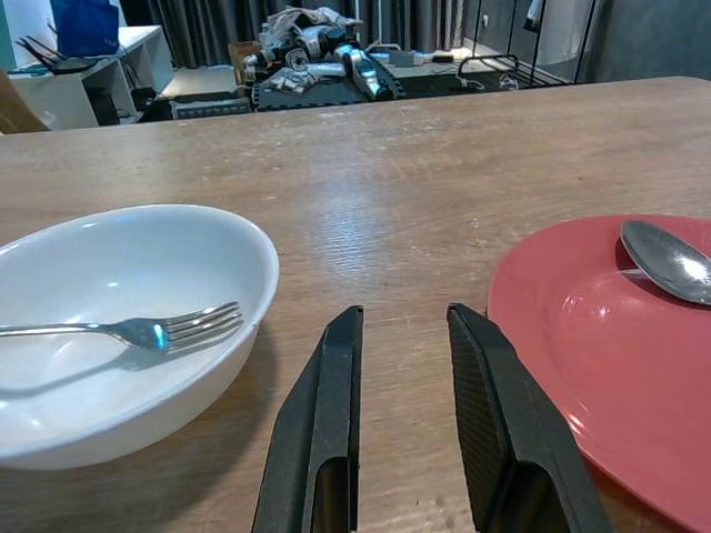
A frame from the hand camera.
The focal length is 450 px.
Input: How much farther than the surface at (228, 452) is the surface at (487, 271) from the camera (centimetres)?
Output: 9
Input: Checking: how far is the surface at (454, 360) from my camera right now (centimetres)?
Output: 10
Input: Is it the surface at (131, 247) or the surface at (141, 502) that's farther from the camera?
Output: surface at (131, 247)
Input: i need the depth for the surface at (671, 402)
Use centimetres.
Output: 19
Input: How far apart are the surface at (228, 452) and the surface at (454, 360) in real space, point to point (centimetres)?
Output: 12
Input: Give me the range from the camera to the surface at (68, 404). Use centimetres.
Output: 19
